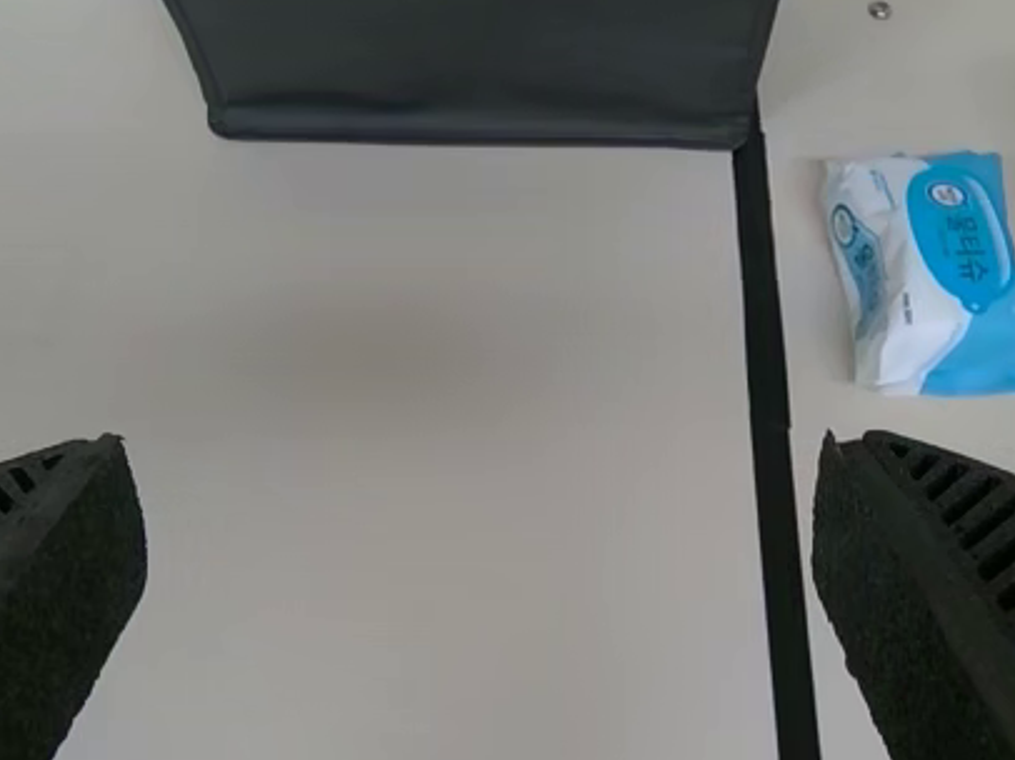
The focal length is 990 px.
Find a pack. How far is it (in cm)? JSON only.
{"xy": [943, 276], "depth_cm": 44.1}
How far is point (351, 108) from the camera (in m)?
0.532
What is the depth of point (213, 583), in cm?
43.9
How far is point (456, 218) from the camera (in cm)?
52.3
